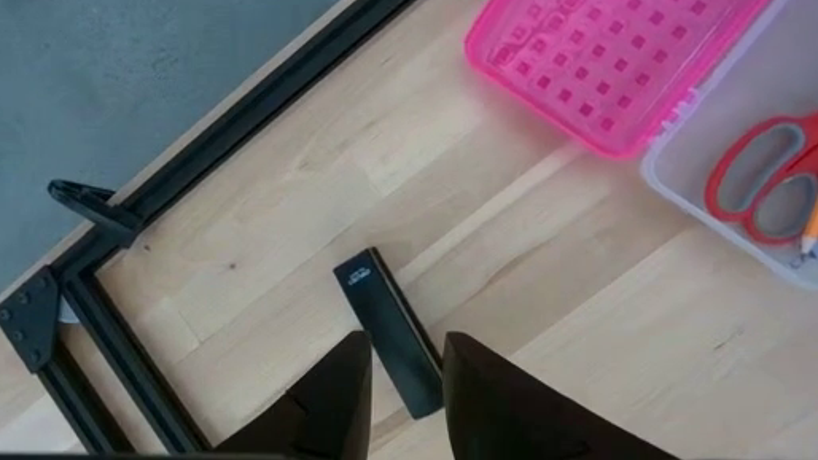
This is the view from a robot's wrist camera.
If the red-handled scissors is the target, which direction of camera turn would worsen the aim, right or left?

left

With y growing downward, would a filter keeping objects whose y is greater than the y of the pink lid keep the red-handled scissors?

yes

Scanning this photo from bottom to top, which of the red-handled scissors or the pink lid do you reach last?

the pink lid

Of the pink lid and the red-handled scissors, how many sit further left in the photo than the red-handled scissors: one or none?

one

